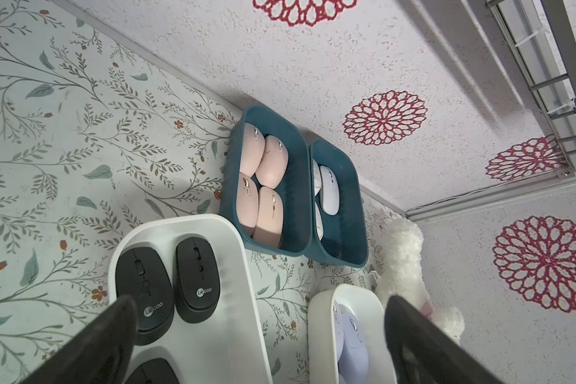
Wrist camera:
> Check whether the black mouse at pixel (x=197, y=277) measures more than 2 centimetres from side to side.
yes
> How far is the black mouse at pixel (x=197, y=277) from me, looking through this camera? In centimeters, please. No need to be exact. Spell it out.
thirty-three centimetres
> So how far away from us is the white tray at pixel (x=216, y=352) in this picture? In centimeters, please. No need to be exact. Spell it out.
thirty-four centimetres
